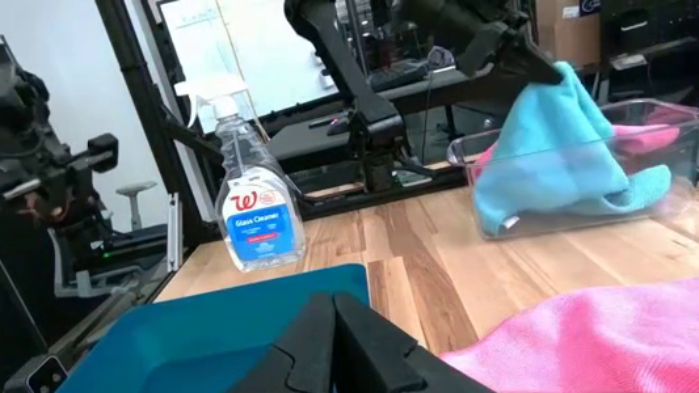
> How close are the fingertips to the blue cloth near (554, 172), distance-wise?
17.5 inches
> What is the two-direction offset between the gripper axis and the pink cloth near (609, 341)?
right 7.9 inches, then down 4.3 inches
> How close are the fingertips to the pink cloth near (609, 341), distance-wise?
10.7 inches
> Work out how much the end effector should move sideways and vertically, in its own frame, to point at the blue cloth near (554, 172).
right 10.5 inches, then down 1.5 inches
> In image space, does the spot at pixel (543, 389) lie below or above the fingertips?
below
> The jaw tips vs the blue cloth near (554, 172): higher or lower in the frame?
lower
